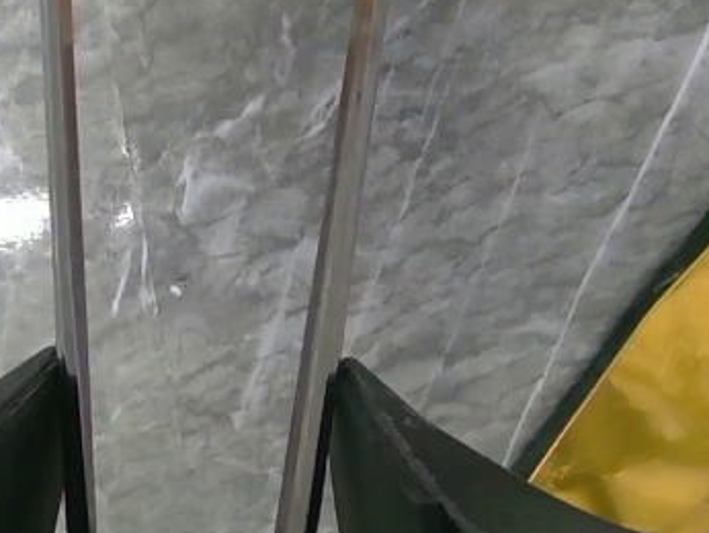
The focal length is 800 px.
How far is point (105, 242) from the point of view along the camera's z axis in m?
0.250

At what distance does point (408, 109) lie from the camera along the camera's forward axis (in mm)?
255

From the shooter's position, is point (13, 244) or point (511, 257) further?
point (511, 257)

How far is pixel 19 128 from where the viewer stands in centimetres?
22.9

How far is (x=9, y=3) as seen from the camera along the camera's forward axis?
0.215 metres

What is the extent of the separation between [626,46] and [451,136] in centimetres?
5.9

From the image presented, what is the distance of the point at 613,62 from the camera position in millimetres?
264

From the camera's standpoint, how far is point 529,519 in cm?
8.0

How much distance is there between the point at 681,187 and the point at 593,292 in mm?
45

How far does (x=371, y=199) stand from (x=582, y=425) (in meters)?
0.127

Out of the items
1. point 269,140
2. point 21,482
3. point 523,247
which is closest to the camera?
point 21,482

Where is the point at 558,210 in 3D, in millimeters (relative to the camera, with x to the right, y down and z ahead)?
(67, -19, 281)

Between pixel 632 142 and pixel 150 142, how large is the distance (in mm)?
156

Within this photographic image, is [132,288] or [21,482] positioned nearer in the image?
[21,482]

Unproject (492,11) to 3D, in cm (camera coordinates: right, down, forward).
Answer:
(4.0, -7.6, 24.9)

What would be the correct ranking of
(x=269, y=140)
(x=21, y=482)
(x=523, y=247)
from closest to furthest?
(x=21, y=482)
(x=269, y=140)
(x=523, y=247)

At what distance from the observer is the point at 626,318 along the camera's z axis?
0.306 m

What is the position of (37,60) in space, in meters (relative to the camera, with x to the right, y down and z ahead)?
(-0.092, -0.060, 0.223)

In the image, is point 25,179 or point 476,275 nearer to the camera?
point 25,179

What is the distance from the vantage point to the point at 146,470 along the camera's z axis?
28.9 cm

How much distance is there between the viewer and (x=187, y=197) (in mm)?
250

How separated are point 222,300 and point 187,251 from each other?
22 millimetres
